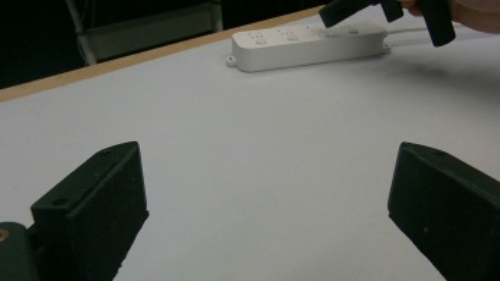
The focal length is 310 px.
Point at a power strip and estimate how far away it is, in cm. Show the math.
Position in the image: (273, 48)
Edges: (233, 53), (384, 35)
Size in pixels = sqrt((384 - 233)^2 + (53 - 35)^2) = 152 px
True size: about 20.3 cm
Depth = focal length * true size / size in pixels = 310 * 20.3 / 152 = 41.4 cm
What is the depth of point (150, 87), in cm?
39.0
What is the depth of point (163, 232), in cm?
21.5
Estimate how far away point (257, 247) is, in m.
0.203
